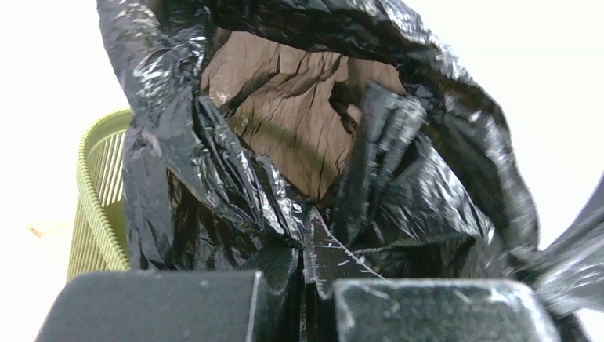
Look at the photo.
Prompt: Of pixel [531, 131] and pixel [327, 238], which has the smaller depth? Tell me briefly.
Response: Of pixel [531, 131] and pixel [327, 238], the one in front from the camera's view is pixel [327, 238].

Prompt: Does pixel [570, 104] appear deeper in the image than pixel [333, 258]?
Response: yes

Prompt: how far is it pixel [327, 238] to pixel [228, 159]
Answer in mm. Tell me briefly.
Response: A straight line from pixel [327, 238] to pixel [228, 159] would be 41 millimeters long.

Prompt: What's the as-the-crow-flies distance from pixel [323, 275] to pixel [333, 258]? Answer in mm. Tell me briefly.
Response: Pixel [333, 258] lies at a distance from pixel [323, 275] of about 13 millimeters.

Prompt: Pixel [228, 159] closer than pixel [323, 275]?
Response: no

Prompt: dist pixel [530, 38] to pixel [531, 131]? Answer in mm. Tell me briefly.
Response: distance from pixel [530, 38] to pixel [531, 131] is roughly 134 millimeters

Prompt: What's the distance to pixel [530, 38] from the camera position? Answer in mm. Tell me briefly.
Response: From where the picture was taken, pixel [530, 38] is about 472 millimeters away.

